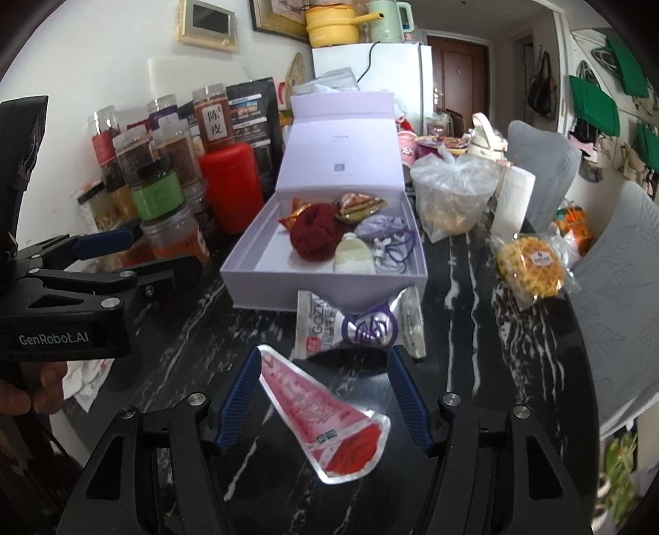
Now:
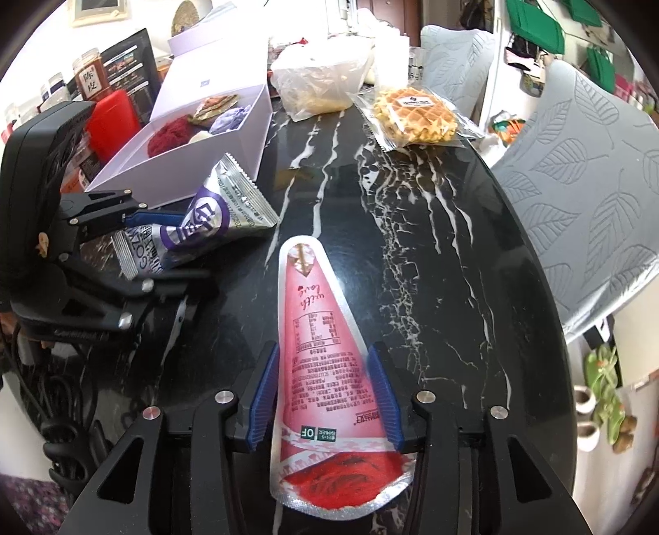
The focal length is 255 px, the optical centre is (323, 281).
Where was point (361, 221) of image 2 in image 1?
[503, 373]
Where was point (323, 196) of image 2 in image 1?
[477, 346]
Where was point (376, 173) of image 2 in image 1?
[508, 325]
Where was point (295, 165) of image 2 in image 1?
[449, 304]
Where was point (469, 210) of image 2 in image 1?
[563, 361]
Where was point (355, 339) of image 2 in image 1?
hidden
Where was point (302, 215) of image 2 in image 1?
[465, 364]
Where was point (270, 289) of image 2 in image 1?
hidden
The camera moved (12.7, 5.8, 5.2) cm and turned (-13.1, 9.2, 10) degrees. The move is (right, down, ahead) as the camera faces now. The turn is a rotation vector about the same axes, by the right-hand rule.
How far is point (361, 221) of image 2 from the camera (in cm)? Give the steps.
In image 1: (503, 373)
Lens distortion: too large to triangulate
Depth: about 18.3 cm
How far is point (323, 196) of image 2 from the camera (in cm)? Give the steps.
In image 1: (477, 346)
Lens distortion: too large to triangulate
Depth: about 20.3 cm
